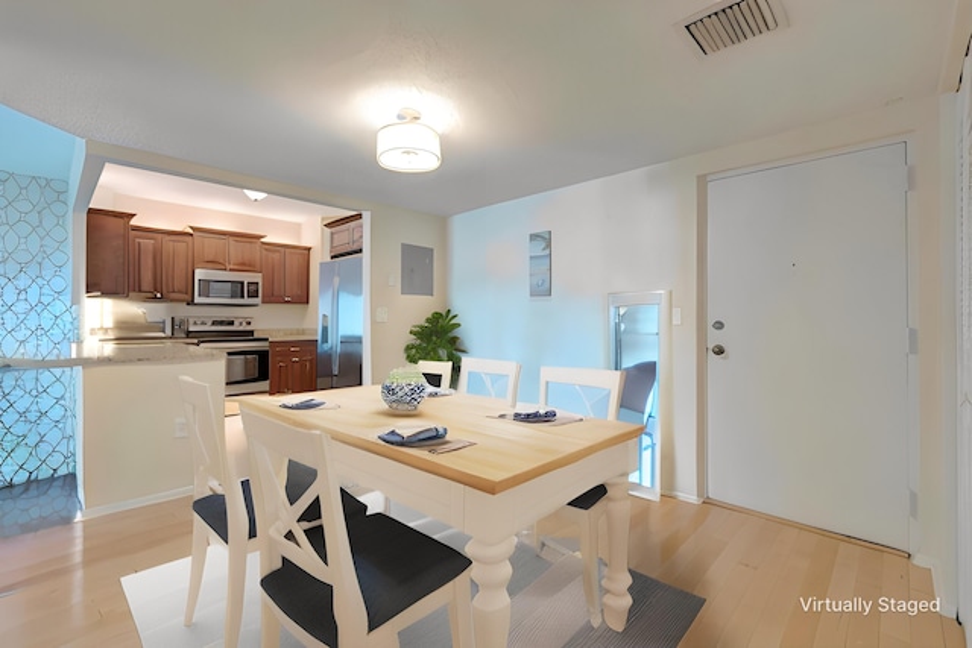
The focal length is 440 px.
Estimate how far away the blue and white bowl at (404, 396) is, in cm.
173.3
